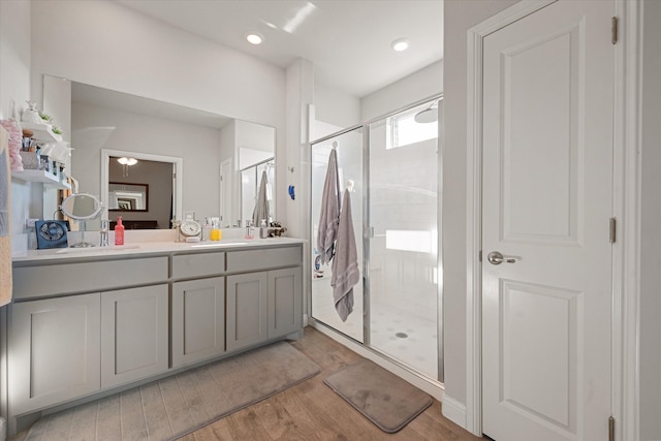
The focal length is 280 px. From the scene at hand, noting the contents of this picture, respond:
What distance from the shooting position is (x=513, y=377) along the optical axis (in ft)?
4.41

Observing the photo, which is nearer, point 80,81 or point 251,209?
point 80,81

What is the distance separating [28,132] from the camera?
1.57 meters

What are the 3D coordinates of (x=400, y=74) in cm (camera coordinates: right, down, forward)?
(80, -168, 320)

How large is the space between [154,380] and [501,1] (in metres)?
3.03

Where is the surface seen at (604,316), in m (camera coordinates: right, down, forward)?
(1.08, 0.38, 1.09)

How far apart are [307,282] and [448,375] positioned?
5.50ft

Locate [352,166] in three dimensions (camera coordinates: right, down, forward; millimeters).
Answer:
(210, -508, 2625)

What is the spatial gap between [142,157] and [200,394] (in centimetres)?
183

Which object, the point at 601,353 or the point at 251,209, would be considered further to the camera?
the point at 251,209

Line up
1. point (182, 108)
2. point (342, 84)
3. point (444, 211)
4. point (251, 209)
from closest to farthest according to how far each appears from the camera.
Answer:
point (444, 211)
point (182, 108)
point (251, 209)
point (342, 84)

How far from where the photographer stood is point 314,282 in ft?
9.74

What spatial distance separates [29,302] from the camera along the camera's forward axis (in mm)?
1450

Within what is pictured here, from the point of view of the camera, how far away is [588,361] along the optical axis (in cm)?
113

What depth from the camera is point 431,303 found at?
2.68 m

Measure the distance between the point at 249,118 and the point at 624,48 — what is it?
2.67 metres

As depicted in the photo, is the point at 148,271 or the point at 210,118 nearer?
the point at 148,271

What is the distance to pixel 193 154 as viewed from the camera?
252cm

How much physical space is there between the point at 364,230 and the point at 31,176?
215cm

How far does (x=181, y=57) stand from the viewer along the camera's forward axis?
2434 mm

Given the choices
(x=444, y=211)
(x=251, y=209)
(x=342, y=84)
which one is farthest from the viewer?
(x=342, y=84)

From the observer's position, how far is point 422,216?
2.63m

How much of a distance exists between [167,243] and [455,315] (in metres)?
2.18
